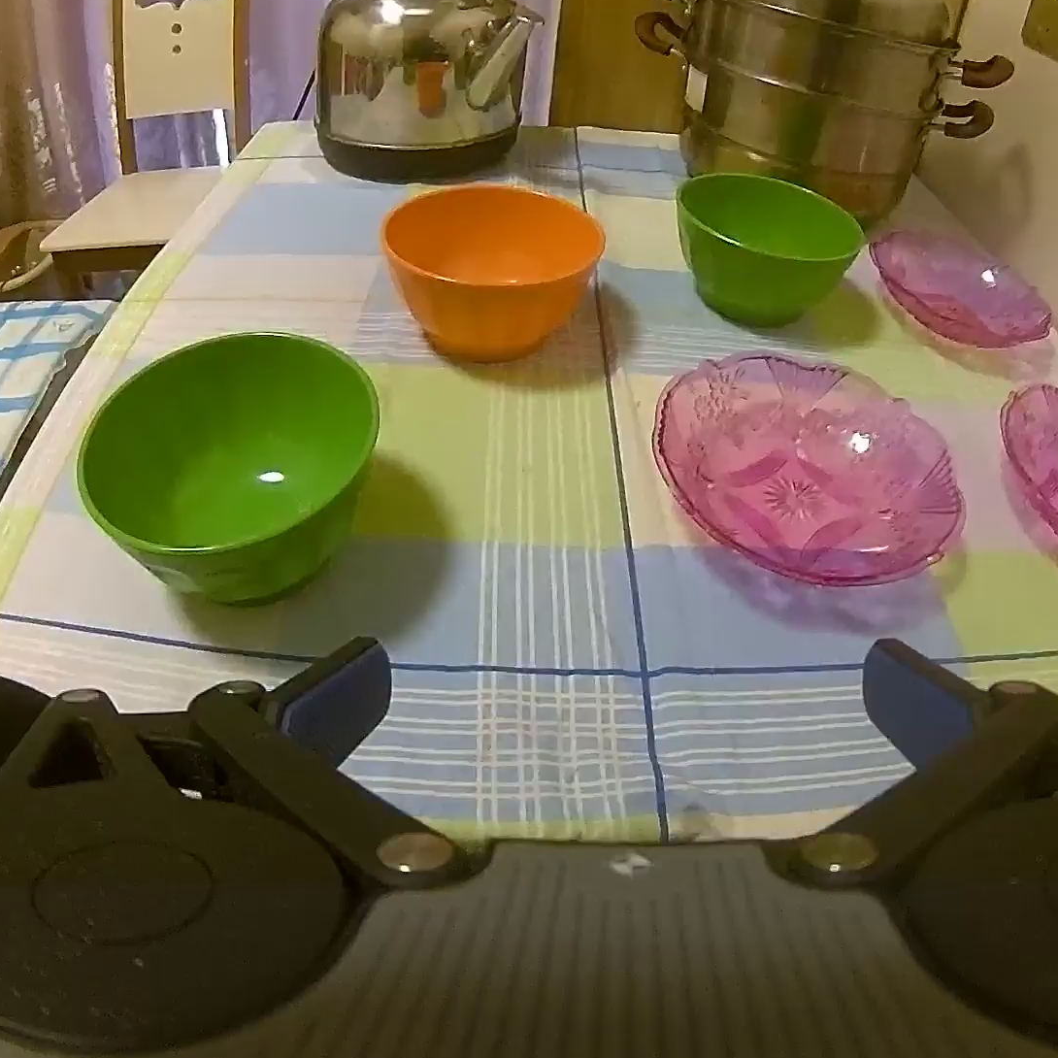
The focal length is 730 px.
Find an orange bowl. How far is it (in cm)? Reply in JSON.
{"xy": [487, 263], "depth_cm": 52.1}
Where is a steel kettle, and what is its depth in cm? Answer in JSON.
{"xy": [422, 52], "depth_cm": 58.0}
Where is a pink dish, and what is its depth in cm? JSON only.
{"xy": [794, 464], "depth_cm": 44.0}
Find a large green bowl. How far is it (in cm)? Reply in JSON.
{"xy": [228, 460], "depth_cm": 35.3}
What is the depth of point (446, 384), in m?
0.457
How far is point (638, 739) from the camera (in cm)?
30.3
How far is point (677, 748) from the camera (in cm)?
30.2
